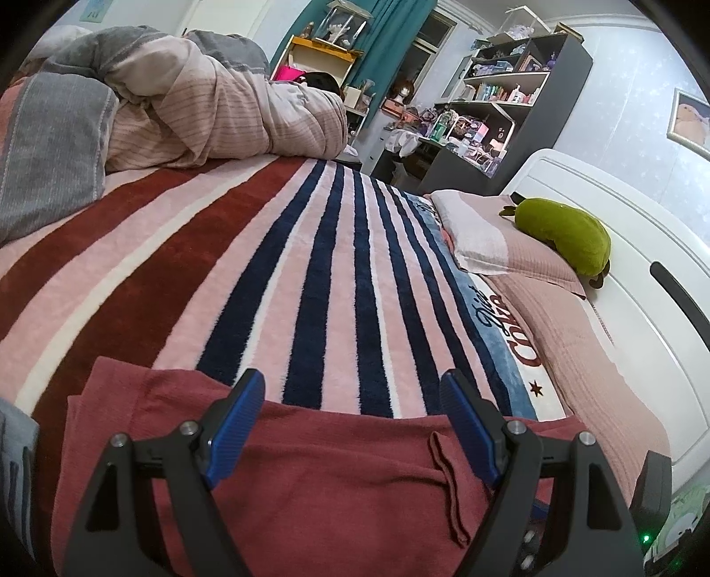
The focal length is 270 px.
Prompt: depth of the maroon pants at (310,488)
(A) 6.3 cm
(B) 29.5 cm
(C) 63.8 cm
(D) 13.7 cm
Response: (D) 13.7 cm

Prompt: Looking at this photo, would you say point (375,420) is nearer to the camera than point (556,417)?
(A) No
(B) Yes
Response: (B) Yes

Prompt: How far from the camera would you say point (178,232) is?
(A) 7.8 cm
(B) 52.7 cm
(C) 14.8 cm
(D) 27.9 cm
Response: (D) 27.9 cm

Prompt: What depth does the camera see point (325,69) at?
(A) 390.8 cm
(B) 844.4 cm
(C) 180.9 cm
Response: (C) 180.9 cm

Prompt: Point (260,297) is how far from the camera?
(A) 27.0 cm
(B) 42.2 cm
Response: (A) 27.0 cm

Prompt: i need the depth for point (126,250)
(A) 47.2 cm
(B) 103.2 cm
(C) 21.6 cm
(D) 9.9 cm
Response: (C) 21.6 cm

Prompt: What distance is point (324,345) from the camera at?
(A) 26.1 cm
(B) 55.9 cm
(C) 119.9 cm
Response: (A) 26.1 cm

